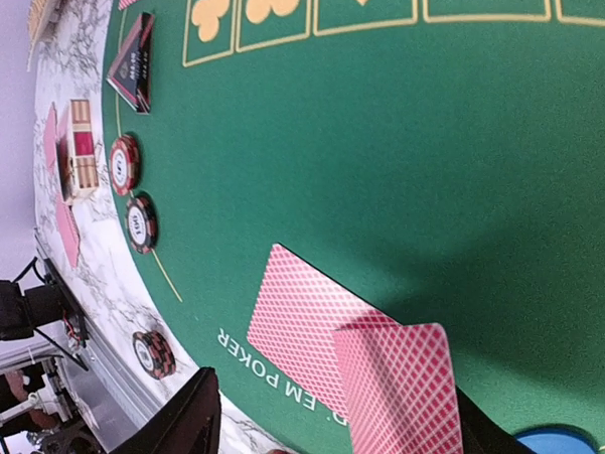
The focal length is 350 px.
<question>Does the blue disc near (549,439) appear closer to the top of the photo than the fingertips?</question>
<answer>no</answer>
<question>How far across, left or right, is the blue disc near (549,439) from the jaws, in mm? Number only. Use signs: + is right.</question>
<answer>86</answer>
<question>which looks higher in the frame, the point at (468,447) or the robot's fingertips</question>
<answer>the robot's fingertips</answer>
